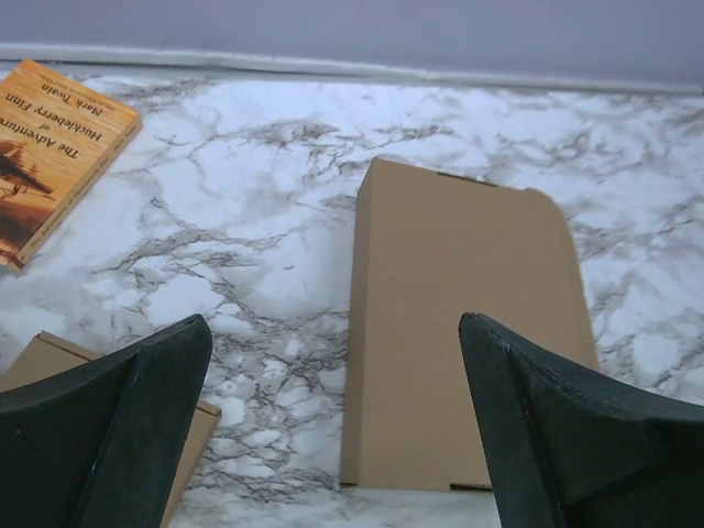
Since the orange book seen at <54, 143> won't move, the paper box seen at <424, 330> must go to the left in the image to meet it.
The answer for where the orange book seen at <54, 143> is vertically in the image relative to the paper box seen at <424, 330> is up.
